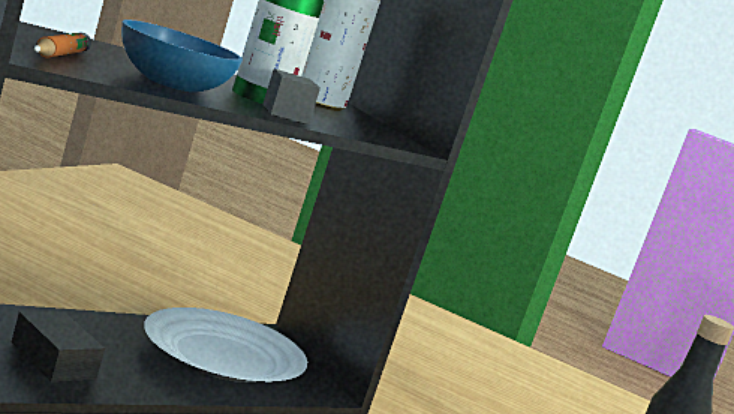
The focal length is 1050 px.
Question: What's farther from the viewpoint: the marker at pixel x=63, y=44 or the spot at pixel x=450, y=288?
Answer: I'd go with the spot at pixel x=450, y=288.

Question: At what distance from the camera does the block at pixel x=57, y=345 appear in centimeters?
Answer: Around 92.5 cm.

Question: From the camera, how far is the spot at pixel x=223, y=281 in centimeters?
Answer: 134.1 cm or so.

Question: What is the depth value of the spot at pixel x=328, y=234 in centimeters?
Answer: 115.7 cm from the camera.

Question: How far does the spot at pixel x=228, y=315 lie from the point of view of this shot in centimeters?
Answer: It's roughly 115.1 cm from the lens.

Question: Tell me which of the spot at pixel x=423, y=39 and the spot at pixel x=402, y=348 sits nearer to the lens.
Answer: Looks like the spot at pixel x=423, y=39.

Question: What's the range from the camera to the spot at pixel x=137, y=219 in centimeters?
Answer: The spot at pixel x=137, y=219 sits about 147.2 cm away.

